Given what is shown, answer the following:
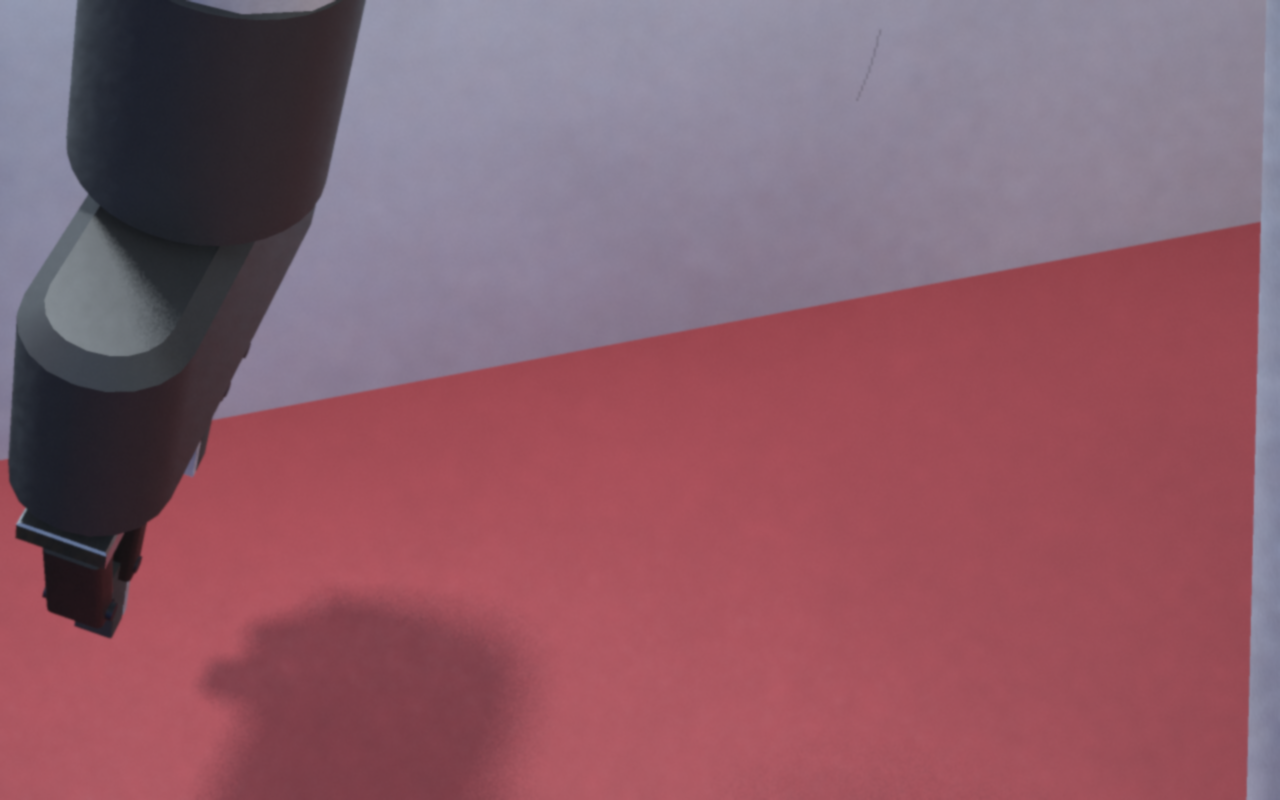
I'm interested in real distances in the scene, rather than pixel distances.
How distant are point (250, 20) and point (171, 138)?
3.4 centimetres

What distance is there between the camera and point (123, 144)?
0.387 m

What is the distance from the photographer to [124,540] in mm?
470

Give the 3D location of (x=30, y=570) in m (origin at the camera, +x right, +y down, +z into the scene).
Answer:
(-0.196, 0.055, 0.633)

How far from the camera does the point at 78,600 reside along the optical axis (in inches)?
18.03

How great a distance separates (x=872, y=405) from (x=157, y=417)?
331 mm

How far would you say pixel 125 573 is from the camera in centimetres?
47.8

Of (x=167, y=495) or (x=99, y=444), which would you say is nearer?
(x=99, y=444)

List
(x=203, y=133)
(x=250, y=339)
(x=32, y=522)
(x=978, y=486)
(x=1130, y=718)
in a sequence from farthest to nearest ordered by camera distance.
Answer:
(x=978, y=486), (x=1130, y=718), (x=250, y=339), (x=32, y=522), (x=203, y=133)

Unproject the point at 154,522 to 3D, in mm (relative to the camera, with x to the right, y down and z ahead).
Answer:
(-160, 40, 647)

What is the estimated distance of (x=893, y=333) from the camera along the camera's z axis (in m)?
0.703

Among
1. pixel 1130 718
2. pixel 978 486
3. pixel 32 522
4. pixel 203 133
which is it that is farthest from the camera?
pixel 978 486

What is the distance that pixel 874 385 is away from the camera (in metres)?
0.684

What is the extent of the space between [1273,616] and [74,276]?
0.250m

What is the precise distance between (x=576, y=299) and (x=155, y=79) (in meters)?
0.323

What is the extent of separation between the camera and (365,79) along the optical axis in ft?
1.986

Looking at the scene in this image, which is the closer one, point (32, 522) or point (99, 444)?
point (99, 444)

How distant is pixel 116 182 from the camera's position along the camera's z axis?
39.5 cm

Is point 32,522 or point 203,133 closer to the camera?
point 203,133

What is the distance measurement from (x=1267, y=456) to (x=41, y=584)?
0.481 meters

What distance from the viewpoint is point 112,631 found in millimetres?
500

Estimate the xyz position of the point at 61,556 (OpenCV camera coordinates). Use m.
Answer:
(-0.130, 0.035, 0.440)

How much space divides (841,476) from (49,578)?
0.286 metres
